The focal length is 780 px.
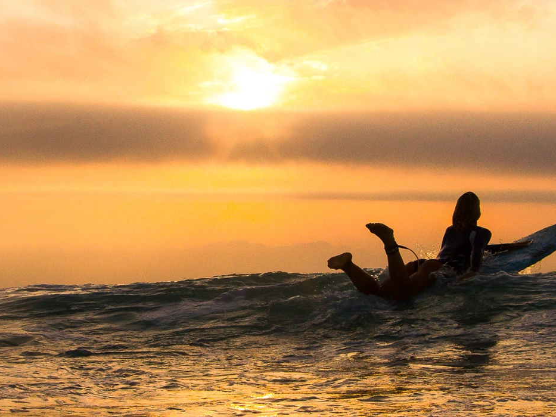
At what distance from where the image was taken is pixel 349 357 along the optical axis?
7.96 metres

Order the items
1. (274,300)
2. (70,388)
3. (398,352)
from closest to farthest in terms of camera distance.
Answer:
1. (70,388)
2. (398,352)
3. (274,300)

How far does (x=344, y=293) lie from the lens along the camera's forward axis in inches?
453

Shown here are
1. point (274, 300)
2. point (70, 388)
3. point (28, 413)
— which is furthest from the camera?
point (274, 300)

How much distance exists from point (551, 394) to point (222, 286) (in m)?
8.31

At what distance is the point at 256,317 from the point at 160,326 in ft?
4.27

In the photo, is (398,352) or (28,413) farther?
(398,352)

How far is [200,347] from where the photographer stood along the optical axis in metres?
9.08

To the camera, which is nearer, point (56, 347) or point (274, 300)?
point (56, 347)

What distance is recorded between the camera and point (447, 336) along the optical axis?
885 centimetres

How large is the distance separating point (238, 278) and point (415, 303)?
4.69m

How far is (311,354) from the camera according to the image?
8.31 metres

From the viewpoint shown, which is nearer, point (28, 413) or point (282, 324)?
point (28, 413)

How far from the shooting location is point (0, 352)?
8837mm

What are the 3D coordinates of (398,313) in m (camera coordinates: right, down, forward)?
(1.59, 1.38, 10.23)

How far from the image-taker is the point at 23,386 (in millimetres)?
6803

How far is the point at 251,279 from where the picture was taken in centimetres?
1451

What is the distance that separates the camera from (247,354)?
8508 mm

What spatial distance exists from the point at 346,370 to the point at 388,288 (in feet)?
11.8

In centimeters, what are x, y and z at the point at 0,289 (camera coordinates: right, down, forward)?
(-528, 155, 1505)

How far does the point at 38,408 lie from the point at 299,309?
5435 mm

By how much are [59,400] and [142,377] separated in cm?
114

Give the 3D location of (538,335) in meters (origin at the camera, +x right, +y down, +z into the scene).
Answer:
(2.90, 1.42, 8.68)
